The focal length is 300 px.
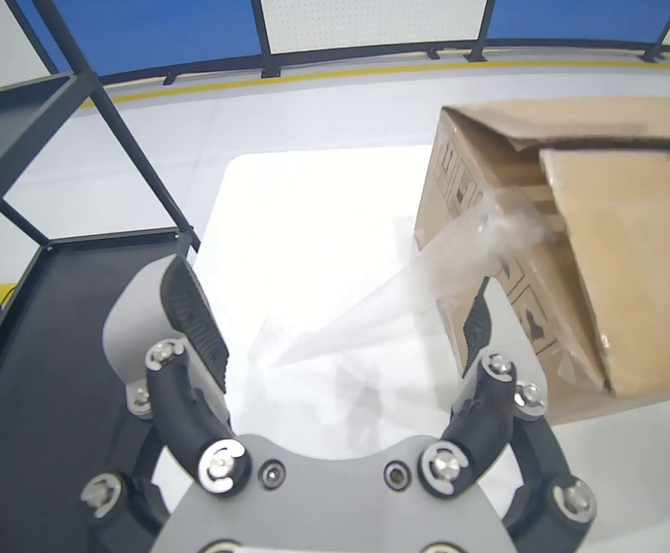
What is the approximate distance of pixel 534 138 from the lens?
158mm

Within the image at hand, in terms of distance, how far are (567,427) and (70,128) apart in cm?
268.3

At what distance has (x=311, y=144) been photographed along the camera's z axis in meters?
1.573

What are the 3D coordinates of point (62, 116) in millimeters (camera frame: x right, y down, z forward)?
(-356, -207, 356)

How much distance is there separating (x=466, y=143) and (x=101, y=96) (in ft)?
1.745

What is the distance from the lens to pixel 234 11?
1753mm

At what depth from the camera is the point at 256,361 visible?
0.987 ft

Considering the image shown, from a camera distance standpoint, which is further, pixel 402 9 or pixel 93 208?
pixel 402 9

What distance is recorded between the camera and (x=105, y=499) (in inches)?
2.47

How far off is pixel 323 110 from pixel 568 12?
72.32 inches

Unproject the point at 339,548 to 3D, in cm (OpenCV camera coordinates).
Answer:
(0.1, 4.6, 5.0)

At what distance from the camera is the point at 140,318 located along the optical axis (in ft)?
0.279

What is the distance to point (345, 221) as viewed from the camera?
0.400m

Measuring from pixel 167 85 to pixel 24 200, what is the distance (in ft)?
4.212

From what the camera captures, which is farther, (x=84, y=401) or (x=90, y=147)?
(x=90, y=147)

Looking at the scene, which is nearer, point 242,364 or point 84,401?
point 242,364

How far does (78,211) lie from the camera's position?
1.333 m

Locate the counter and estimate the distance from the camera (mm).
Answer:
[304, 217], 408 mm

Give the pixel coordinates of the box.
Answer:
(614, 247)
